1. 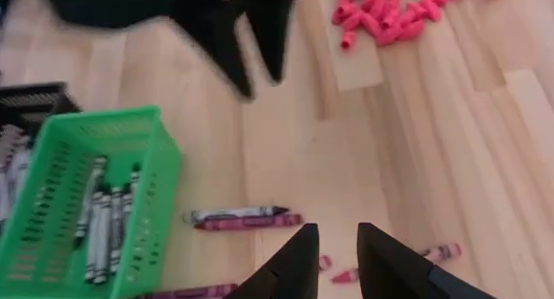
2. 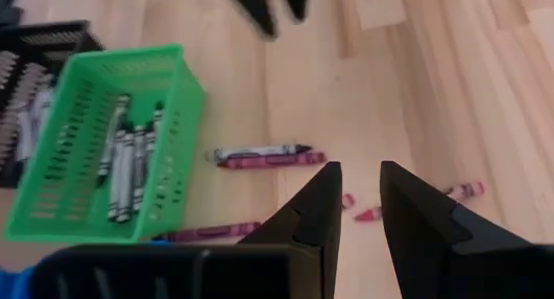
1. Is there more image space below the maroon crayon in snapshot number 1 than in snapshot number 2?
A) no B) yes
A
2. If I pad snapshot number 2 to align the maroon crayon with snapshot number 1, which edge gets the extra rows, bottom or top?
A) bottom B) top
B
